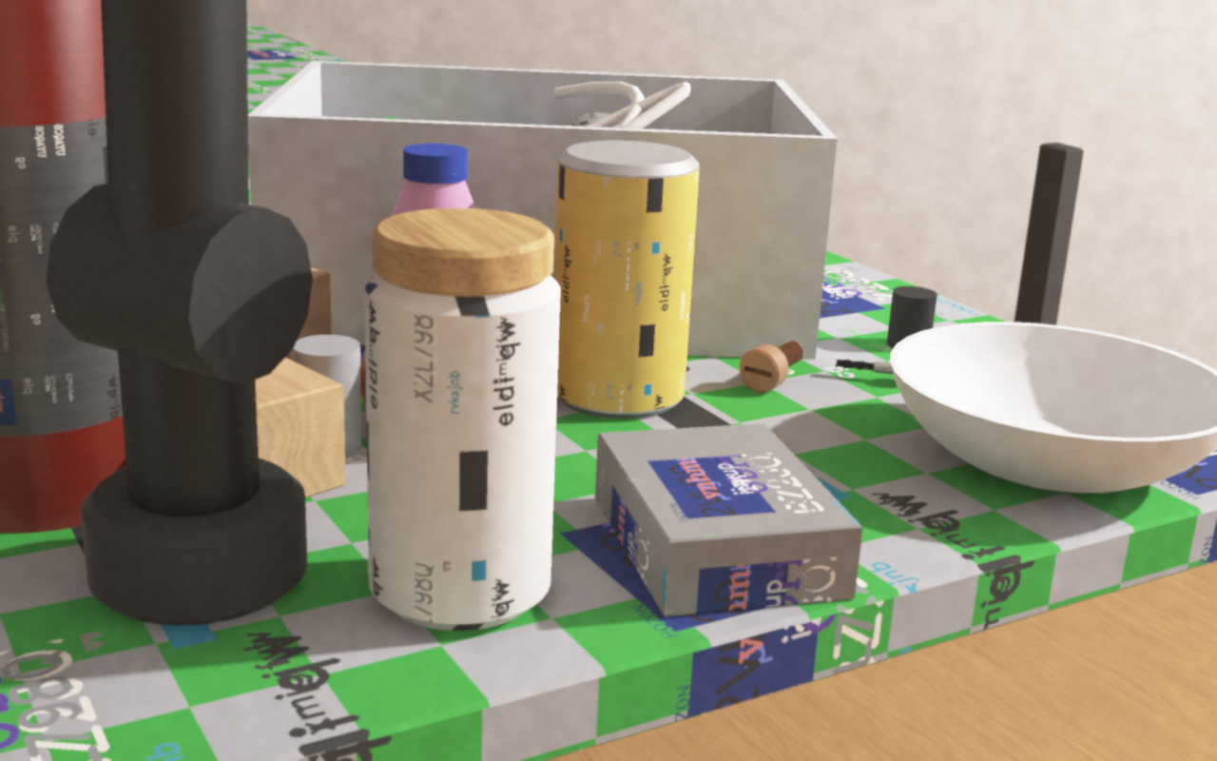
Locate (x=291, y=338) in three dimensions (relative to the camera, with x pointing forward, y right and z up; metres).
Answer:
(0.494, -0.108, 0.014)

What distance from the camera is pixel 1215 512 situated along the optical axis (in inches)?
24.66

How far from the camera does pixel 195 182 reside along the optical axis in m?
0.46

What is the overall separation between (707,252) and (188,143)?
36.0 cm

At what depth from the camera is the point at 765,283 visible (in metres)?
0.77

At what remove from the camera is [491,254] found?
1.482 ft

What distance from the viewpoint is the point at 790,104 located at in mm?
860

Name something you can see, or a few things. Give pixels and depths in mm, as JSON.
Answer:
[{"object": "bolt", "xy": [768, 365], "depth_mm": 723}, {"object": "bowl", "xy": [1061, 400], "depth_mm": 707}]

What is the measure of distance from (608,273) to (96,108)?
0.24m

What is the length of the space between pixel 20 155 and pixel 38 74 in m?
0.03

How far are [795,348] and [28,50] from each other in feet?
1.32

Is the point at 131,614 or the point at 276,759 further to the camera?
the point at 131,614

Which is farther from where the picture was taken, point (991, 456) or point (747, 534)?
point (991, 456)

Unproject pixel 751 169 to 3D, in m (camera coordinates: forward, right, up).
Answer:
(0.748, 0.074, 0.109)

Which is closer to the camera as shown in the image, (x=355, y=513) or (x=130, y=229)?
(x=130, y=229)

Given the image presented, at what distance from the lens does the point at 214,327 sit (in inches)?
18.09

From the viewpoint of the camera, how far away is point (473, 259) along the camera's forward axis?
1.476 ft

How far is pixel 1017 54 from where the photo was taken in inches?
110.14
